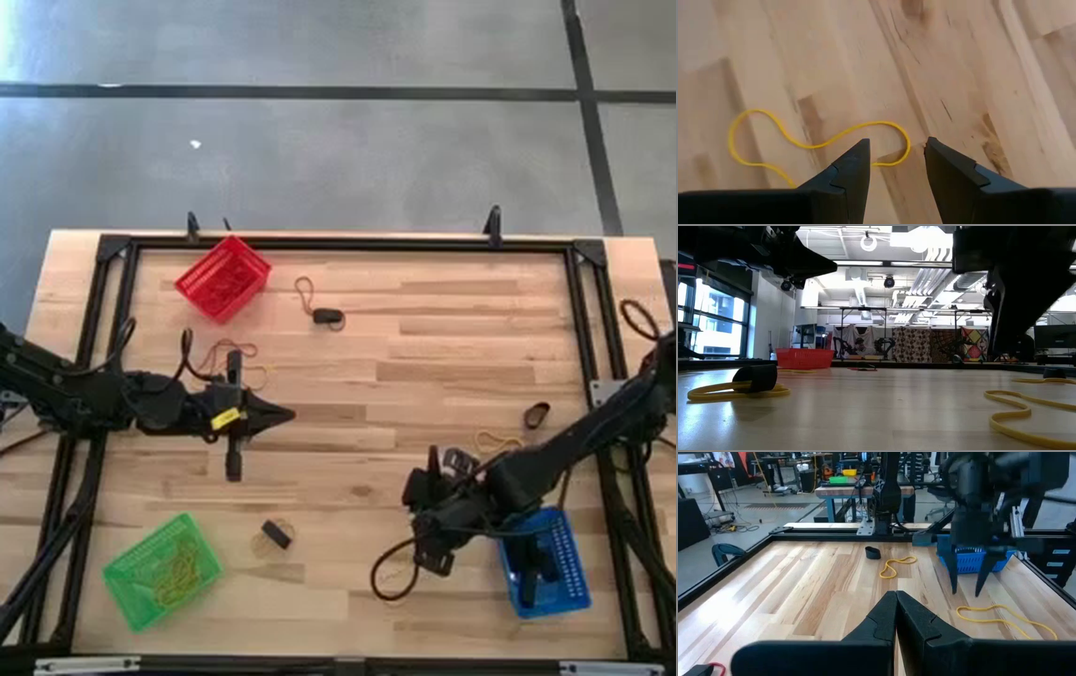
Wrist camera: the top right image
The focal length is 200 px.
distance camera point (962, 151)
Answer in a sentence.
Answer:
The depth of point (962, 151) is 0.145 metres.
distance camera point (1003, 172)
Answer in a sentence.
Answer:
The depth of point (1003, 172) is 0.141 metres.
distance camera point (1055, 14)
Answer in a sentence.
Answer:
The depth of point (1055, 14) is 0.141 metres.
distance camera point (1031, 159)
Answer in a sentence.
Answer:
The depth of point (1031, 159) is 0.140 metres.
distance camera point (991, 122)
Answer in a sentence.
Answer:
The depth of point (991, 122) is 0.143 metres.
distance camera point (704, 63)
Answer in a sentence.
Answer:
The depth of point (704, 63) is 0.168 metres.
